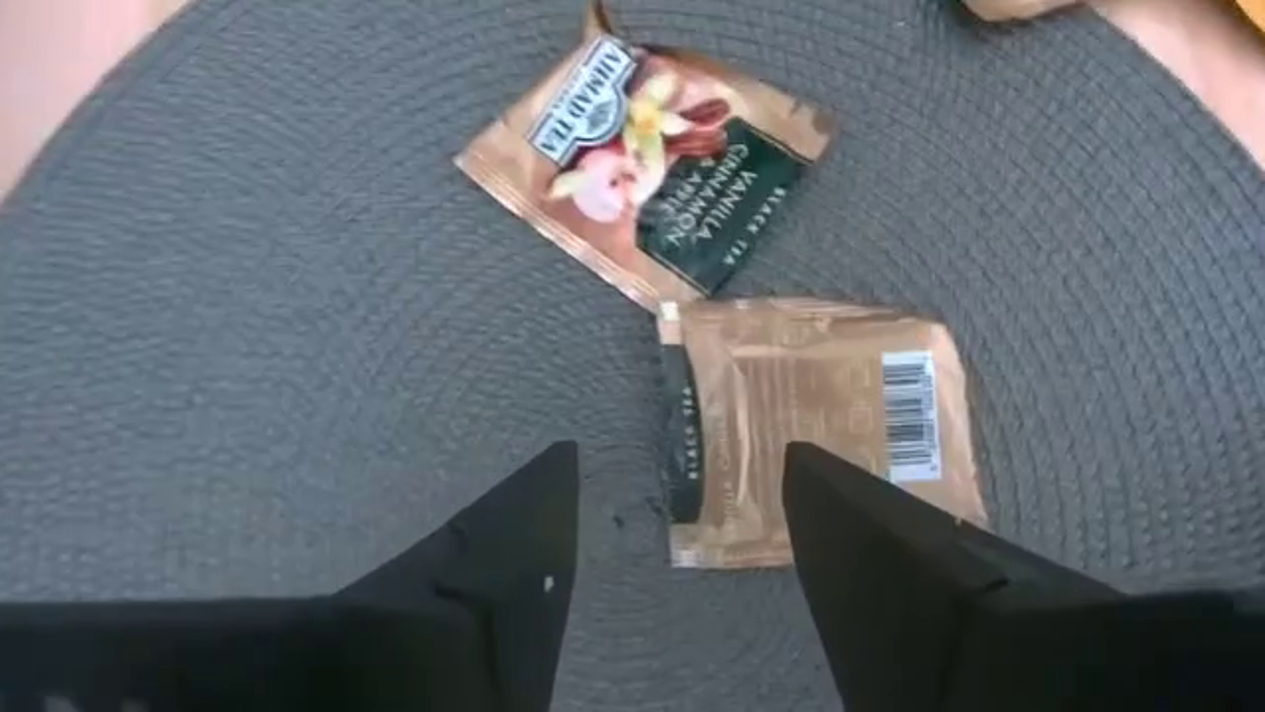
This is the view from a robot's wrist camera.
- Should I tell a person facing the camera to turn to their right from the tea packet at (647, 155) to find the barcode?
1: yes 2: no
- 2
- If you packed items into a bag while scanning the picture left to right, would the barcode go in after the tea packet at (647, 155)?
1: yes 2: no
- 1
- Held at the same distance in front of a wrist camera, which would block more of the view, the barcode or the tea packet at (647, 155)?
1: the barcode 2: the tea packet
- 2
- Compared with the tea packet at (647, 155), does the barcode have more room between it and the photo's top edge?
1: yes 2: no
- 1
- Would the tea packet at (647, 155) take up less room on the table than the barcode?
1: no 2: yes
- 1
